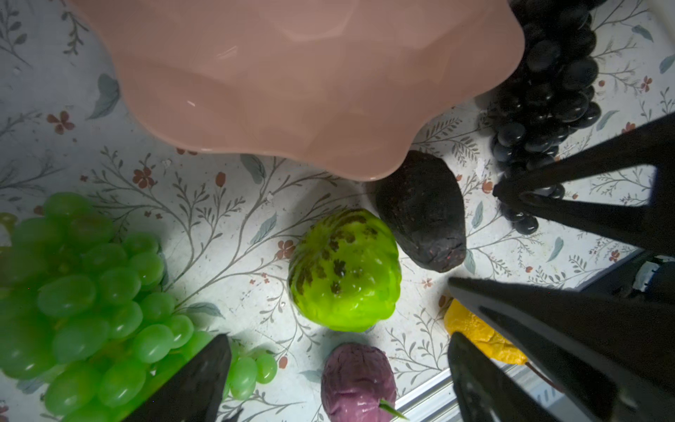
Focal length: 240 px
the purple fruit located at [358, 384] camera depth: 17cm
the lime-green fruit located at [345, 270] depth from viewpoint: 12cm
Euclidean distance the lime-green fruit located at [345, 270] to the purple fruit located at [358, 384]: 9cm
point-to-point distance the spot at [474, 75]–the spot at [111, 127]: 22cm
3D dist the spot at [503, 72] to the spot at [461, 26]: 4cm
